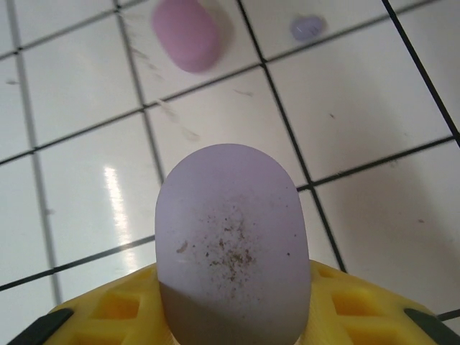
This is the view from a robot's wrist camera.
Euclidean distance the small mauve oval pebble near <305, 28> to the pink charging case near <187, 31>	9 cm
the pink charging case near <187, 31> distance from viewpoint	20 cm
